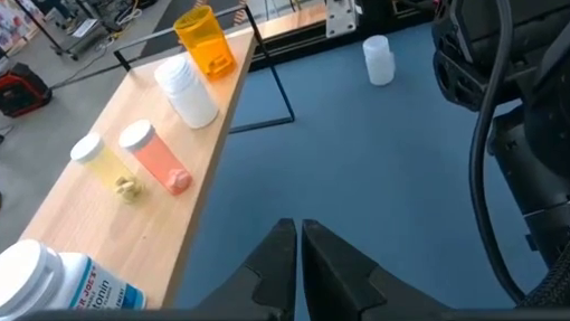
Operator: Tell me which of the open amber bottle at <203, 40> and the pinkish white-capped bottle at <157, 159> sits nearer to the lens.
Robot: pinkish white-capped bottle
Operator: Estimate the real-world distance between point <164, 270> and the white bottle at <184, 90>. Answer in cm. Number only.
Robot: 15.5
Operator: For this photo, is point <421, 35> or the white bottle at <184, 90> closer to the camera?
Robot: white bottle at <184, 90>
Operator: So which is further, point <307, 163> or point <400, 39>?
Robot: point <400, 39>
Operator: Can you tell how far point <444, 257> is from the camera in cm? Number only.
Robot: 33.4
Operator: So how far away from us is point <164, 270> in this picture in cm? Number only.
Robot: 24.1
